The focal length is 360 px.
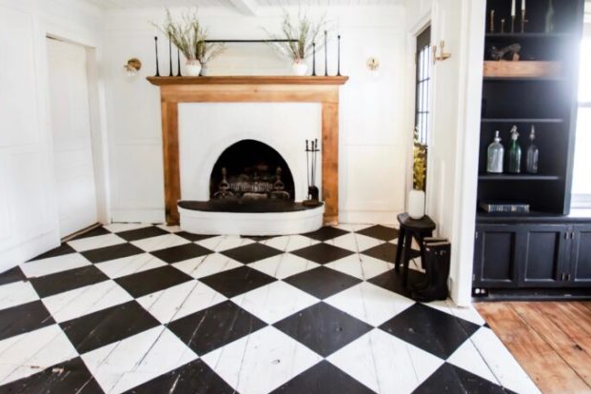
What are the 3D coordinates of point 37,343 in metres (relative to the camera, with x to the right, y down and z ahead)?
(-1.46, 0.81, 2.29)

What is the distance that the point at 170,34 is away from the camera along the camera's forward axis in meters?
4.03

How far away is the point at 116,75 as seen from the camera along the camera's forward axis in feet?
14.2

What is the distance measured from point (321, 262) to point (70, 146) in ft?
9.91

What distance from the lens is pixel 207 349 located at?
2.15 meters

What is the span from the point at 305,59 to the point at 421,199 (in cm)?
232

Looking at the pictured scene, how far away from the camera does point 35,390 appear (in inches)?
75.6

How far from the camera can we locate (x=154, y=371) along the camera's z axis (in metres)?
2.00

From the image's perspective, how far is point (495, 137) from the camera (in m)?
2.67

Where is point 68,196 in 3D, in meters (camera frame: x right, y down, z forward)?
(-2.43, -0.03, 4.15)

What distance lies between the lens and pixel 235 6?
369 centimetres

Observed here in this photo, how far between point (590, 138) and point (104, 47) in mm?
5001

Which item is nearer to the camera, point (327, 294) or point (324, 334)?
point (324, 334)

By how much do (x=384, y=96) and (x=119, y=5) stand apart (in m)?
3.15

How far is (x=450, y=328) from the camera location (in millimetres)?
2265

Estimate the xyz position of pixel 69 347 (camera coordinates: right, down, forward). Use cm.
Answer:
(-124, 82, 222)

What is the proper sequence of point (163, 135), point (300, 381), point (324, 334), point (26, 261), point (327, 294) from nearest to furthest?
point (300, 381) < point (324, 334) < point (327, 294) < point (26, 261) < point (163, 135)

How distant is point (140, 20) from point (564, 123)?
4.39m

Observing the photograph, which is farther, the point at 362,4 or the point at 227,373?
the point at 362,4

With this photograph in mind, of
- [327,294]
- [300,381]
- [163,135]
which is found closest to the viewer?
[300,381]

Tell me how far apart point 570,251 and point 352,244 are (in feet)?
5.96

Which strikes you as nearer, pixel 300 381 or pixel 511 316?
pixel 300 381

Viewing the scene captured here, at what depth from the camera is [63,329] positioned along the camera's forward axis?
2.41m
